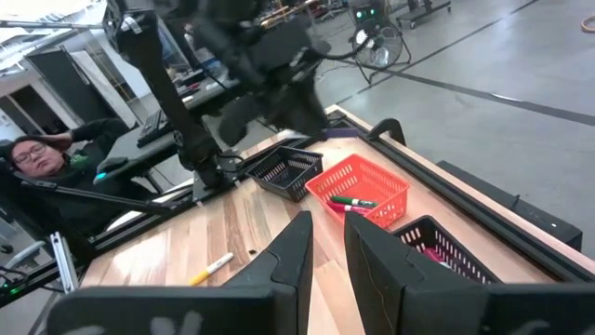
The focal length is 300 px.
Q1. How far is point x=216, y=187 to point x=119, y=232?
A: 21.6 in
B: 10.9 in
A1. B

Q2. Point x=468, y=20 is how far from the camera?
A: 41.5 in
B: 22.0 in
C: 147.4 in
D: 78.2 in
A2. C

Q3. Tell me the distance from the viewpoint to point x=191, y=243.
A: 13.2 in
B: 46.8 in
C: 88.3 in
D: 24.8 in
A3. D

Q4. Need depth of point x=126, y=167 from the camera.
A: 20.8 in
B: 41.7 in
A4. B

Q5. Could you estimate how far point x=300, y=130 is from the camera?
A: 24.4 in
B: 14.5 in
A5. B

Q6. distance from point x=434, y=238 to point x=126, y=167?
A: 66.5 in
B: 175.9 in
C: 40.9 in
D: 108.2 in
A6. C

